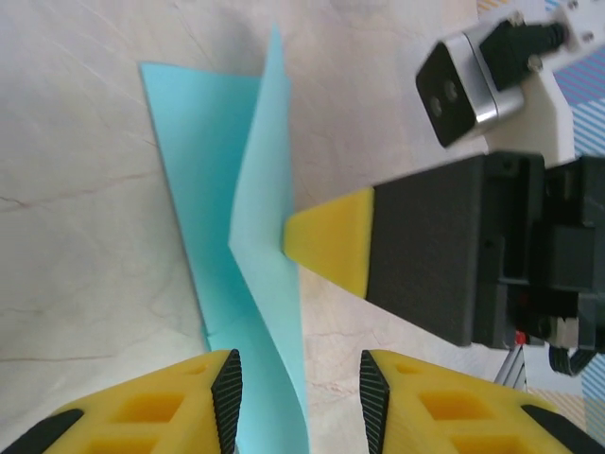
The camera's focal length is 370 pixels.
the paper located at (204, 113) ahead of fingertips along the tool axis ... 8 centimetres
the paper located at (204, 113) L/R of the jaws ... Left
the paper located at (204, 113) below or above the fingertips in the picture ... Above
